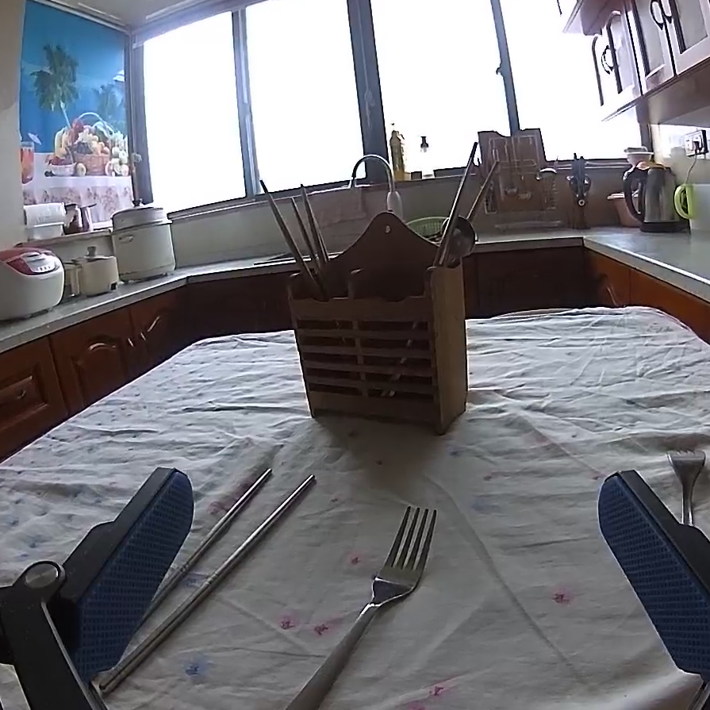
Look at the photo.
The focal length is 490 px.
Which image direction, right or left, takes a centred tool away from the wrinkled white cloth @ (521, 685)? left
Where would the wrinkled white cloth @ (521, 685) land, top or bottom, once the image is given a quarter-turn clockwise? bottom
